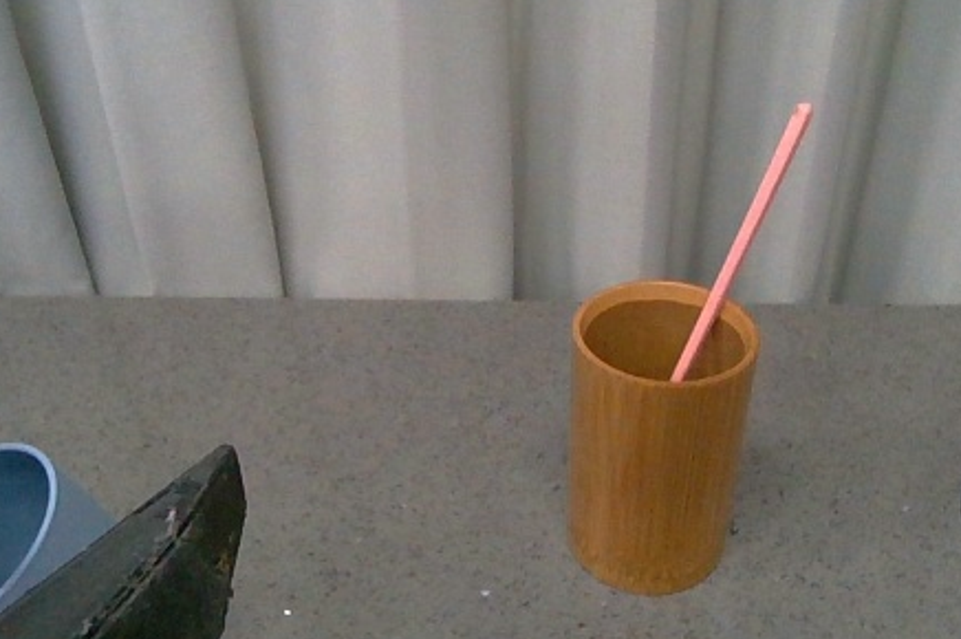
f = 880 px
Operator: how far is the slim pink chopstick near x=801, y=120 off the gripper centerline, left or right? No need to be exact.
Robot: Right 12 cm
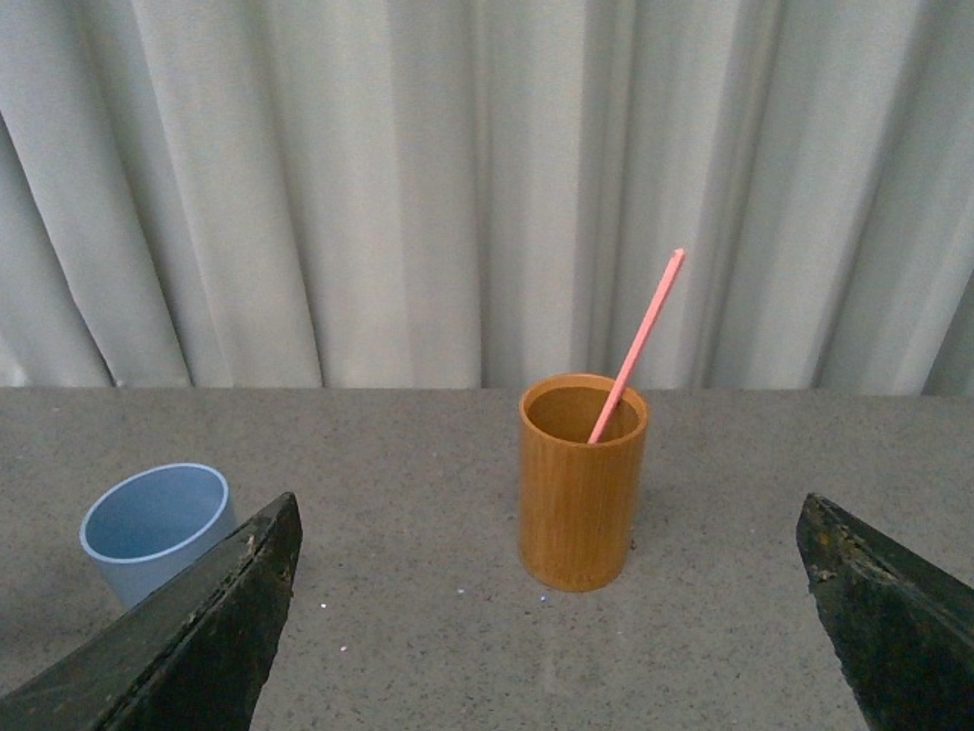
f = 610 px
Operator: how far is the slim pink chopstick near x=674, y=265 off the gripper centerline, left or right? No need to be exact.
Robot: Right 11 cm
